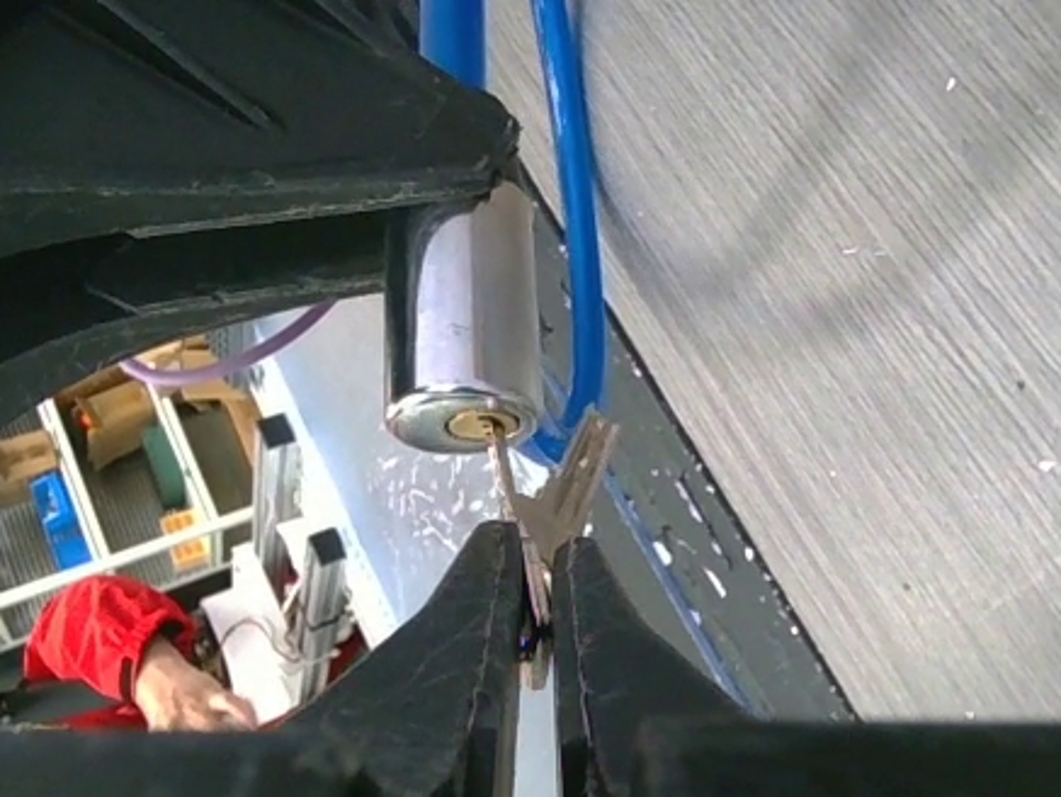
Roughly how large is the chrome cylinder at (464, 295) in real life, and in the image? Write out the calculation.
True size ≈ 4.0 cm
Opposite edges: (464, 207), (464, 453)
Apparent size = 453 − 207 = 246 px
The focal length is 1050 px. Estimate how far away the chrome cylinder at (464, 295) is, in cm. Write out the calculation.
Depth = focal length × true size ÷ apparent size = 1050 × 4.0 ÷ 246 = 17.1 cm
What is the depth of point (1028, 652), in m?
0.282
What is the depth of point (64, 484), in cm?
386.6
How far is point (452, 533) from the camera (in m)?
0.639
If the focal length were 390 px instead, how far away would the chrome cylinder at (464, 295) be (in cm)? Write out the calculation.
Depth = focal length × true size ÷ apparent size = 390 × 4.0 ÷ 246 = 6.3 cm
